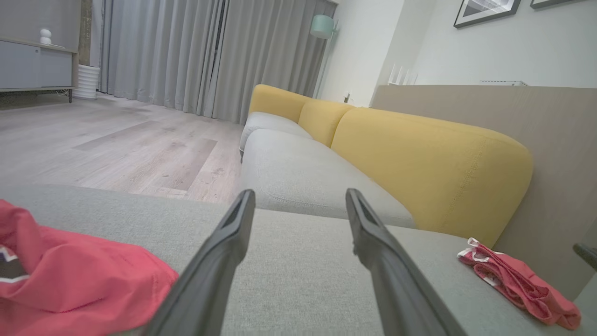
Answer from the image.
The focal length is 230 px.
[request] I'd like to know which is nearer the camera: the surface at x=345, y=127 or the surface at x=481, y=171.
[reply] The surface at x=481, y=171.
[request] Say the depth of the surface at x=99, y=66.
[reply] 288.3cm.
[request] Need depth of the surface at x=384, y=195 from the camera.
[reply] 83.0cm.
